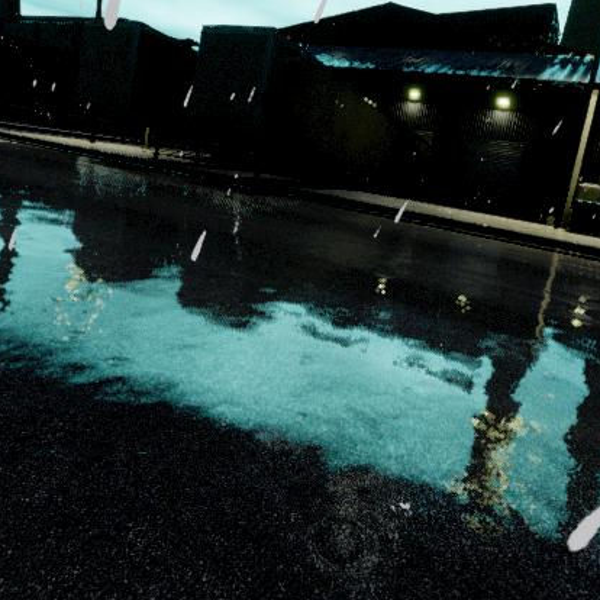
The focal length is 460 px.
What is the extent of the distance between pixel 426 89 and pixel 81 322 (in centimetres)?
2598

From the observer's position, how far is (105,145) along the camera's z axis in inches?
999

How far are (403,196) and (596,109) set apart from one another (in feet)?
33.7

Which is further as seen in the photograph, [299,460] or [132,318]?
[132,318]

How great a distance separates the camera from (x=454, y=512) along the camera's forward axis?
191 centimetres

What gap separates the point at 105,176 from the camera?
12.8m

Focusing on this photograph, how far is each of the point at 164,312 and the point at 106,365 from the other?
939mm

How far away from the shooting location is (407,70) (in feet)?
63.6

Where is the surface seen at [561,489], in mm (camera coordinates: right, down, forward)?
(1214, 870, 2101)

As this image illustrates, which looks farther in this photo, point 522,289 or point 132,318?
point 522,289

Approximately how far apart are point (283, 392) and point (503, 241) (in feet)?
32.9

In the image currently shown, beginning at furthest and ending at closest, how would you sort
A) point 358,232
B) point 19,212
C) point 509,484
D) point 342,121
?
point 342,121 > point 358,232 > point 19,212 > point 509,484

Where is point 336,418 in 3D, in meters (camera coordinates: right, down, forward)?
(0.21, 0.61, 2.51)

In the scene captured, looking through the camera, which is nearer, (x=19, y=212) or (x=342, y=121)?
(x=19, y=212)

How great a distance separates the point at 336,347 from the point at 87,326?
167cm

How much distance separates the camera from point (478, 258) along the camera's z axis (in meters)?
8.06

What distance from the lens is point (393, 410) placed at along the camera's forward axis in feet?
8.63

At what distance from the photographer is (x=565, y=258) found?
9666 mm

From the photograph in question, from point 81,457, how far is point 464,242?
925 centimetres

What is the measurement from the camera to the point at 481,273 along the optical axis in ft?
22.3

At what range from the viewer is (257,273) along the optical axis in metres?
5.14

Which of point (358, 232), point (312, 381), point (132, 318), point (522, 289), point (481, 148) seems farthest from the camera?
point (481, 148)

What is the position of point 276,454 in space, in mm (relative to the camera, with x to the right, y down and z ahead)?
(-92, 678, 2176)
